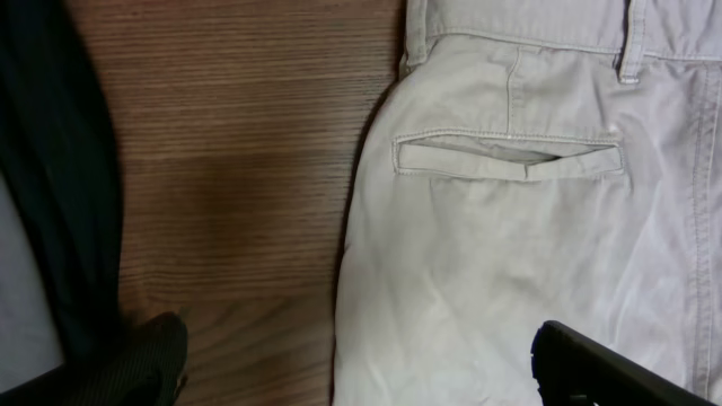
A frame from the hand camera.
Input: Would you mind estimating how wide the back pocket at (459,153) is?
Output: 2.7 cm
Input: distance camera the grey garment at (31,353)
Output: 18.5 cm
